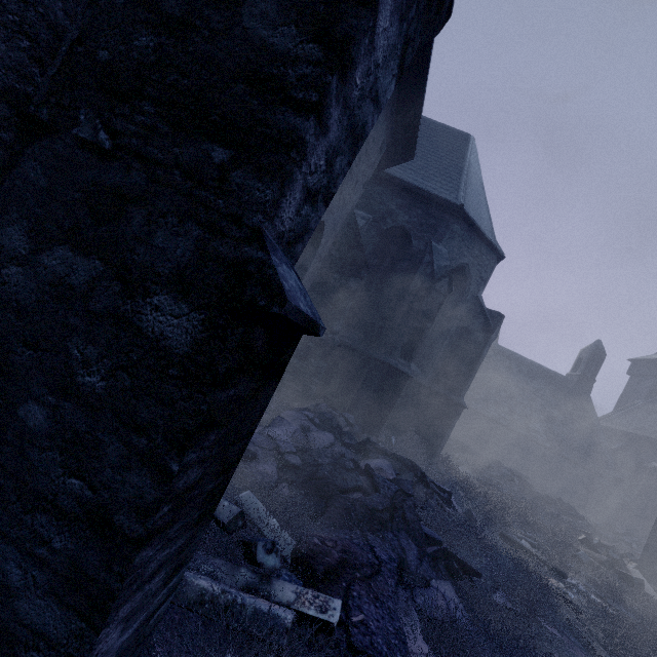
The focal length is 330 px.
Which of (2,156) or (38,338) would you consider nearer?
(38,338)

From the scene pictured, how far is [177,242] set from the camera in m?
1.20

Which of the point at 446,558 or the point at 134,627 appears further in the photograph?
the point at 446,558

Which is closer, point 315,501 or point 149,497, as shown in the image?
point 149,497

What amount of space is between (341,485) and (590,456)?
83.6 feet

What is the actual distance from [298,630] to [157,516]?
1.61 m

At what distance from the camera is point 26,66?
4.31 feet

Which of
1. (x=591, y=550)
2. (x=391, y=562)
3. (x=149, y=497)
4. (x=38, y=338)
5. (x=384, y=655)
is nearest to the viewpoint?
(x=149, y=497)

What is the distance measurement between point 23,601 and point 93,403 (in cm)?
70

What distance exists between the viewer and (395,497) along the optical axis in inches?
165

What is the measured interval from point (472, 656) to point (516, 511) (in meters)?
8.42

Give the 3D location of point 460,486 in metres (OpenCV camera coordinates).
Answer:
(3.46, 4.14, 8.62)

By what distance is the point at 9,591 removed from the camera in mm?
1139

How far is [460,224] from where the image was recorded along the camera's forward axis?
33.4 feet

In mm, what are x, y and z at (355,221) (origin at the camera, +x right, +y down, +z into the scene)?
(650, -2564, 7852)

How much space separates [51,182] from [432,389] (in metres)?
10.8

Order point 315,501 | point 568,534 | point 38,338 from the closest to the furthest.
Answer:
1. point 38,338
2. point 315,501
3. point 568,534

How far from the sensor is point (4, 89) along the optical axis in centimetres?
129

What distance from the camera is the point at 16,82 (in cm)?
131

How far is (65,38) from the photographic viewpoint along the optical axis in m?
1.38

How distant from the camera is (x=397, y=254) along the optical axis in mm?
10523

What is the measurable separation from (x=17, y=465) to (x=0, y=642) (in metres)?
0.58

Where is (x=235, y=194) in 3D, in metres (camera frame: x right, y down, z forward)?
(-0.34, -0.49, 1.21)
